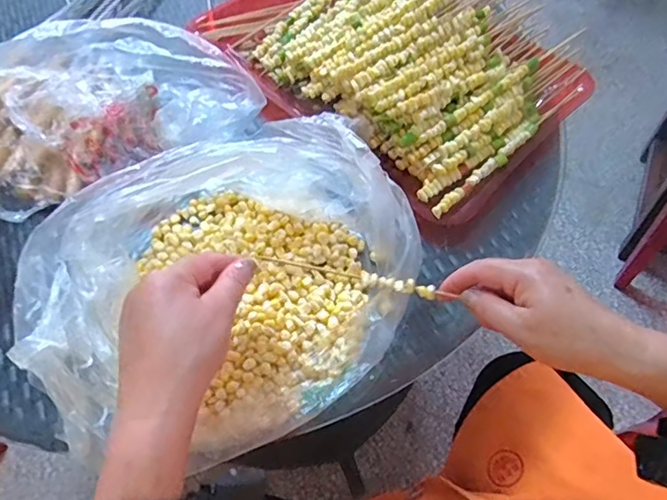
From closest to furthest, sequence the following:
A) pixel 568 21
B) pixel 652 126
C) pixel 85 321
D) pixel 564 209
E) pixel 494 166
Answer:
1. pixel 85 321
2. pixel 494 166
3. pixel 564 209
4. pixel 652 126
5. pixel 568 21

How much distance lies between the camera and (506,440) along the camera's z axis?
21.51 inches

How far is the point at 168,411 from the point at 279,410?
0.425ft

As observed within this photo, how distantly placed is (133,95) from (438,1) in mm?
336

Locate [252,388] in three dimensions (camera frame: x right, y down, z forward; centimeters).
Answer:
(-6.2, 10.8, 40.9)

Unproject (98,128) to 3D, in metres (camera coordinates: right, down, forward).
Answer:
(-0.234, -0.122, 0.544)

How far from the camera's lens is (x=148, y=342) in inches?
12.59

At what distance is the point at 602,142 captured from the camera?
4.798ft

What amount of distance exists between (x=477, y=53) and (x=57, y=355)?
468 mm

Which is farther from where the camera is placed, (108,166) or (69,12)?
(69,12)

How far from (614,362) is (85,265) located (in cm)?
39.1

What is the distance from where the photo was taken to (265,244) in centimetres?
47.7

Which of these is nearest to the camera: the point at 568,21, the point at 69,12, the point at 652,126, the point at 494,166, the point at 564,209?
the point at 494,166

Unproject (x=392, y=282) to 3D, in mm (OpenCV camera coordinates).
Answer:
(46, 25, 402)

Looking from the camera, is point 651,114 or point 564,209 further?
point 651,114

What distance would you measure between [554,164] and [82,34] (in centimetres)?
121.5

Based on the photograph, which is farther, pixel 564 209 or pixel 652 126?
pixel 652 126

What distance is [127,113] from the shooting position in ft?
1.858

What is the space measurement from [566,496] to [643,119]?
1.408 meters

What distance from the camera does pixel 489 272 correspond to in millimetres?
362

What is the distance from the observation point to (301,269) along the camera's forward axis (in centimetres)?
47.0

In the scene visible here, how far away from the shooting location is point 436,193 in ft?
1.632

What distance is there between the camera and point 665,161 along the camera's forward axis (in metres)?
1.297
